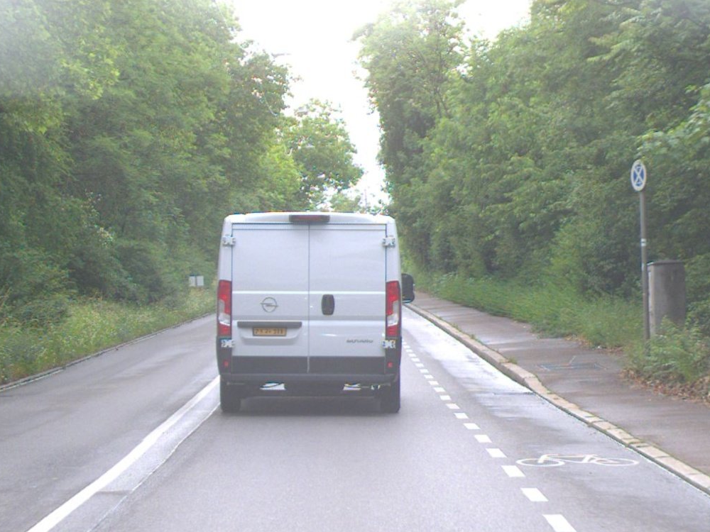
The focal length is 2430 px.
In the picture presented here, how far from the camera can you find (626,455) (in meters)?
19.9

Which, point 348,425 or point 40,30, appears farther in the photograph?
point 40,30

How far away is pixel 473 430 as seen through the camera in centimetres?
2322

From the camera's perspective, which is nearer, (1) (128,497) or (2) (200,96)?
(1) (128,497)

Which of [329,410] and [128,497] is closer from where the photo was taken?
[128,497]

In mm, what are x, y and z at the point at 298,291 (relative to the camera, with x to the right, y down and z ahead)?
(-601, 268, 25802)

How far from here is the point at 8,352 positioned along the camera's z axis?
123ft

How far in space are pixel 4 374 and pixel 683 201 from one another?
10.8 m

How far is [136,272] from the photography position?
69.5m

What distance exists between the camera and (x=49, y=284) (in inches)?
1854

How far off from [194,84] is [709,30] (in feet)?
124

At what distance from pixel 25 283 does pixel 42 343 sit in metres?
8.54

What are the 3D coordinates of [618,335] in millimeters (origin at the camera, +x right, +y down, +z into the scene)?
(4495, 1182, 41475)

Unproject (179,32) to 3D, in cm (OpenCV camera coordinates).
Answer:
(-503, -665, 6969)

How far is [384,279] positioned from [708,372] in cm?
505

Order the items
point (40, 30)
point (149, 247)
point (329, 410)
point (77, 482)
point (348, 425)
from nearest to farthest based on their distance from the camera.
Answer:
1. point (77, 482)
2. point (348, 425)
3. point (329, 410)
4. point (40, 30)
5. point (149, 247)

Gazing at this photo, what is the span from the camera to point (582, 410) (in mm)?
26360

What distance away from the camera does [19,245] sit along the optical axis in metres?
49.7

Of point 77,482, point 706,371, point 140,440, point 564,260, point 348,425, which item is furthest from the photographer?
point 564,260

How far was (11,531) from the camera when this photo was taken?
14.4 metres

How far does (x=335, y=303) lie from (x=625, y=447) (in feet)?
19.5

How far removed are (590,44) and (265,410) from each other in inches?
586

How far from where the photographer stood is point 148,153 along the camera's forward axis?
64.2 meters
